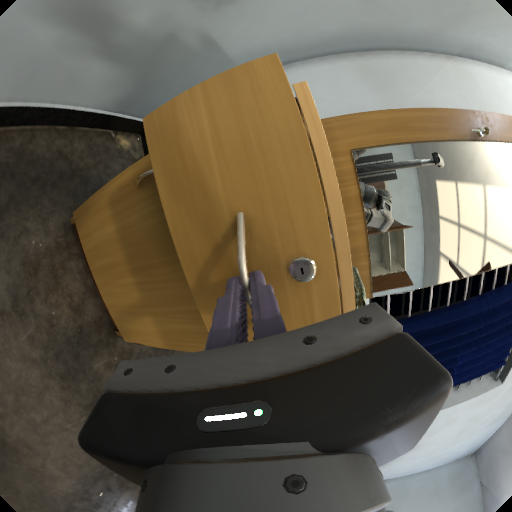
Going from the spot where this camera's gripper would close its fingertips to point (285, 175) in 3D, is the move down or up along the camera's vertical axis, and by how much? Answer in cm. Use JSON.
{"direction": "up", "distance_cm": 9.2}

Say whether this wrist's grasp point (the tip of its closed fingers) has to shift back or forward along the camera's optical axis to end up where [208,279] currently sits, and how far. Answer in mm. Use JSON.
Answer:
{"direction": "forward", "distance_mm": 34}

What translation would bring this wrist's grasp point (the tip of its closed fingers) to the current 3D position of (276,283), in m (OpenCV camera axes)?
(0.026, -0.001, 0.013)

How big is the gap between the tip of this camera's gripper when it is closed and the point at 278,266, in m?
0.03

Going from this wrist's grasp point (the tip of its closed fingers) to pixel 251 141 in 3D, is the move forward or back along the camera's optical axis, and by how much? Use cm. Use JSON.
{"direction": "back", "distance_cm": 2.4}

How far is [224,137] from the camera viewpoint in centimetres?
16.4

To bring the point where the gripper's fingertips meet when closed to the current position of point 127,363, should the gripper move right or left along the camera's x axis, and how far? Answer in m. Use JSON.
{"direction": "left", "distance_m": 0.048}

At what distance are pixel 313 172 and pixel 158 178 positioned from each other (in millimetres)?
154

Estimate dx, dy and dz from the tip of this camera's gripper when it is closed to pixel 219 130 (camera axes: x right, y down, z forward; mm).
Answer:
(-25, -138, -21)

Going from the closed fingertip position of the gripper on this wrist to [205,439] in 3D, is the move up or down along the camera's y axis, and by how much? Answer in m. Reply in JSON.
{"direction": "down", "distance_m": 0.016}

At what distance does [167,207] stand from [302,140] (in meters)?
0.15

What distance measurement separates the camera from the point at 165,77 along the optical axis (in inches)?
17.41

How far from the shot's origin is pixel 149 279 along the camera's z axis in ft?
1.25

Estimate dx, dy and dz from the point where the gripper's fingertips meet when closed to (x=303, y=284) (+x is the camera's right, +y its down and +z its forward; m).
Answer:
(0.051, 0.000, 0.005)

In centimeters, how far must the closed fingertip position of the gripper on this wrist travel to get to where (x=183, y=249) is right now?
8.3

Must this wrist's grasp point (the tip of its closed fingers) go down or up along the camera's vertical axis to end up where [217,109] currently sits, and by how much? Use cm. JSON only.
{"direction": "up", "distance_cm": 15.8}

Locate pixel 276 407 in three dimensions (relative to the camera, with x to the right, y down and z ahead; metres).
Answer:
(0.005, 0.036, 0.042)

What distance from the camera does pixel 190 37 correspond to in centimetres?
30.4

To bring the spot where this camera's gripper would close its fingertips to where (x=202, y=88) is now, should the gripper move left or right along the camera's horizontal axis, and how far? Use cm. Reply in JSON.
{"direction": "left", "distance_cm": 4.3}

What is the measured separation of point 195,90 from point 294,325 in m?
0.26
